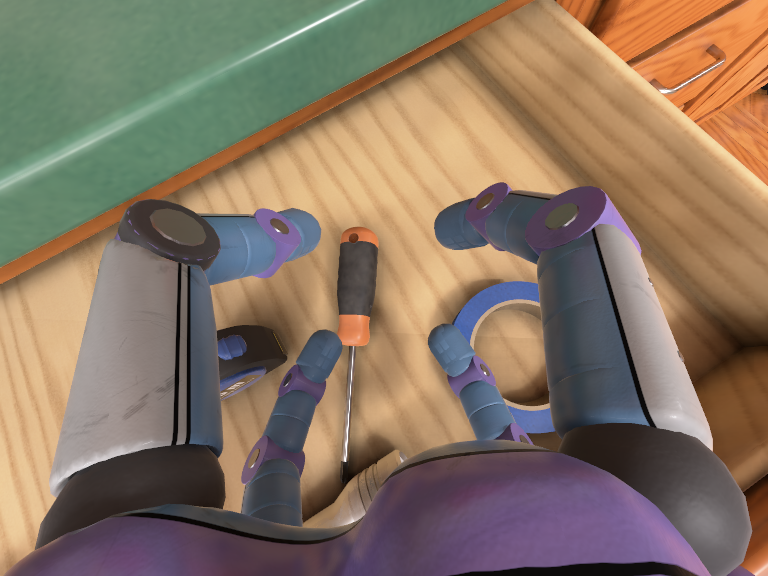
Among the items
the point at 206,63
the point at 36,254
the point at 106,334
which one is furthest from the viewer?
the point at 36,254

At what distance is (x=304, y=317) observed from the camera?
27.6 centimetres

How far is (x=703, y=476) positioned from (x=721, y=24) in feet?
2.144

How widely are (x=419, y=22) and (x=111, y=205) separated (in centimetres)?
18.4

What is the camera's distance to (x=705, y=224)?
22.4 cm

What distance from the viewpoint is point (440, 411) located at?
24.8cm

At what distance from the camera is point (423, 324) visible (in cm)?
26.8

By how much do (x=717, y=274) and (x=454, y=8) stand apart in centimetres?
26.7

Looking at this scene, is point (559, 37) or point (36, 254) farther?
point (559, 37)

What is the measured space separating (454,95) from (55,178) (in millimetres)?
335

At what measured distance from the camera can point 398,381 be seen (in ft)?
0.841

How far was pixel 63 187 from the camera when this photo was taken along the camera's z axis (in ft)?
0.448

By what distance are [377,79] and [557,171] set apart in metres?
0.194

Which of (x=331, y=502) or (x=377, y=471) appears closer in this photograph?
(x=377, y=471)

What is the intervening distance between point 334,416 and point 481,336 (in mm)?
139

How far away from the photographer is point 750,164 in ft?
3.561

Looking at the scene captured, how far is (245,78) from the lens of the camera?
0.455 feet

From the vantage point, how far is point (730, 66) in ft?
2.013

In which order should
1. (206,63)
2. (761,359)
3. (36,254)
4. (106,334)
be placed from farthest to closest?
(761,359) > (36,254) > (206,63) > (106,334)

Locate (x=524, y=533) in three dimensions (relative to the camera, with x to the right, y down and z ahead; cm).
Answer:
(1.1, 2.0, 2.4)

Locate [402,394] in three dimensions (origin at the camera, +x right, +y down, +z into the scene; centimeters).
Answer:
(1.5, 8.8, 25.3)

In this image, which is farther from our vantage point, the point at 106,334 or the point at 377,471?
the point at 377,471

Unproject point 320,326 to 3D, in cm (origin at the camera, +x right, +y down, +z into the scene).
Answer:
(-5.6, 3.4, 27.3)
